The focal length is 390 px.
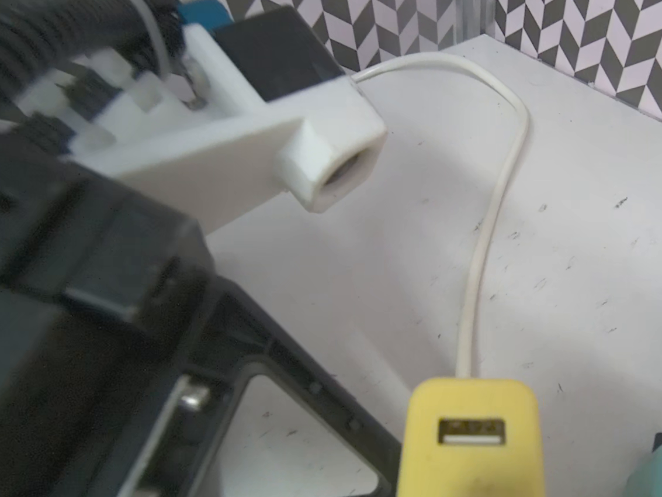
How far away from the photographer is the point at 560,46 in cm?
36.2

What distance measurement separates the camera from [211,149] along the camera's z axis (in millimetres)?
106

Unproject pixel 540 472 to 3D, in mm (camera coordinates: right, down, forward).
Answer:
(34, 35, 55)

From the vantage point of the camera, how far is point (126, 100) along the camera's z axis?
0.385 feet

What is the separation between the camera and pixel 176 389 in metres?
0.094

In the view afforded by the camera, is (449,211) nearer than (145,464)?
No

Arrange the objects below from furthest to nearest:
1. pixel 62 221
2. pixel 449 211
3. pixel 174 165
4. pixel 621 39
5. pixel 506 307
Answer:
1. pixel 621 39
2. pixel 449 211
3. pixel 506 307
4. pixel 174 165
5. pixel 62 221

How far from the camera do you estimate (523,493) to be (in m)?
0.054

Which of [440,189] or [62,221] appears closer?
[62,221]

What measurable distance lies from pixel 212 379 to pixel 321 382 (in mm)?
26

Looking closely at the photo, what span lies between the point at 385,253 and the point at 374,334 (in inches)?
2.12

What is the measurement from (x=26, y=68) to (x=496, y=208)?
21.8cm

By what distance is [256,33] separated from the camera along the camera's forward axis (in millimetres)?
133

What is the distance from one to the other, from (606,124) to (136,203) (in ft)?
1.149

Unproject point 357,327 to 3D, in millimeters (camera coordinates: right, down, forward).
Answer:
(15, 37, 198)

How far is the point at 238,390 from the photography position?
10.6cm

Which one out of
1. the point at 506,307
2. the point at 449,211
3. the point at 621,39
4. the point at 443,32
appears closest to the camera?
the point at 506,307

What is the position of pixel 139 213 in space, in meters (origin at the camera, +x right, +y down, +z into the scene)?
(-0.031, -0.005, 0.081)

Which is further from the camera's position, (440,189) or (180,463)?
(440,189)

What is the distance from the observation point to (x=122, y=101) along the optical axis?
0.384ft

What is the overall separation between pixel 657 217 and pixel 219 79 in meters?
0.253

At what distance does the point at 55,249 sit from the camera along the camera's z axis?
7.8 centimetres

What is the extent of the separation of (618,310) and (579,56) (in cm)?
27.8
